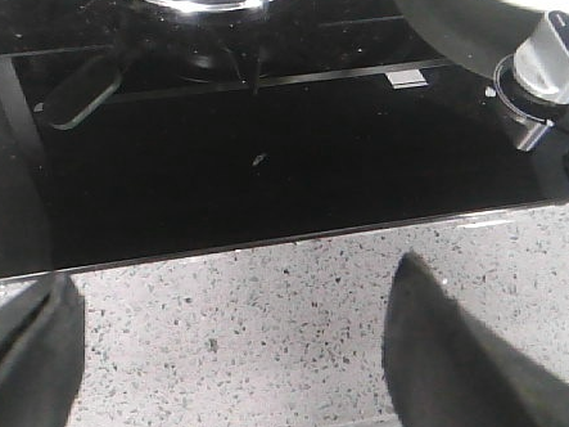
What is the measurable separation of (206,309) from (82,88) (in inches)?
5.53

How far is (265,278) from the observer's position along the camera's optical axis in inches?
11.51

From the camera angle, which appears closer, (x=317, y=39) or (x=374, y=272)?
(x=374, y=272)

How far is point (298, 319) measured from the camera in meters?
0.28

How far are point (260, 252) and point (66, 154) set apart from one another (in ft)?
0.36

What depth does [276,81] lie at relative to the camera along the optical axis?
0.35m

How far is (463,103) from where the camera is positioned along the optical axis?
35.3 cm

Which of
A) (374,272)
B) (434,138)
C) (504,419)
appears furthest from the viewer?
(434,138)

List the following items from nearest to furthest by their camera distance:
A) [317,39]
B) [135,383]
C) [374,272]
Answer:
[135,383] → [374,272] → [317,39]

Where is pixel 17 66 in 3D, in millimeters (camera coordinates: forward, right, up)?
(333, -145, 80)

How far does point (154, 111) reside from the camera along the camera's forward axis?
32.8cm

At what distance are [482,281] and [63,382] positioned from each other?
0.24 meters

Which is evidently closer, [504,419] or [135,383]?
[504,419]

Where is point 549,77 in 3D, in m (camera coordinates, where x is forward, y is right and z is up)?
(0.342, 0.141, 0.072)

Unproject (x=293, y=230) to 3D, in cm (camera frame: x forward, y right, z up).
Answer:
(30.3, 0.4, -0.8)

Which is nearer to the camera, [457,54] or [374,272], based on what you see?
[374,272]

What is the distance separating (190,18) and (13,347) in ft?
1.01

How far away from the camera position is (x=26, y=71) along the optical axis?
33.2cm

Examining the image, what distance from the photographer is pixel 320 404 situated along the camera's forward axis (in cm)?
26.9

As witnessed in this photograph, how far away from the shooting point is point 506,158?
33.7 cm

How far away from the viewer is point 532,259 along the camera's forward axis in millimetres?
315
